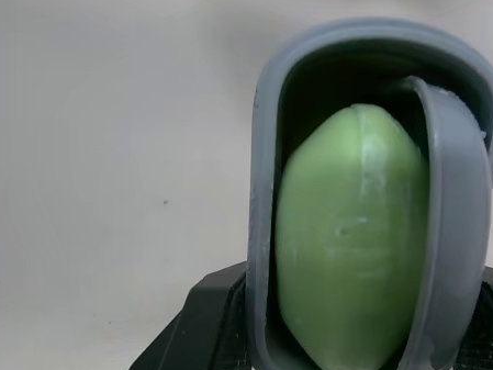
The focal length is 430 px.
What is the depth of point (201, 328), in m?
0.06
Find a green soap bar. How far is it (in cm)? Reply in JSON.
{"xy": [354, 189], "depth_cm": 6.1}
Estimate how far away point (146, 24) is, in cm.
14.5
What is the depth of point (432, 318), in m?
0.06
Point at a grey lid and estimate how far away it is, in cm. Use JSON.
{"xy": [339, 65], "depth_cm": 7.0}
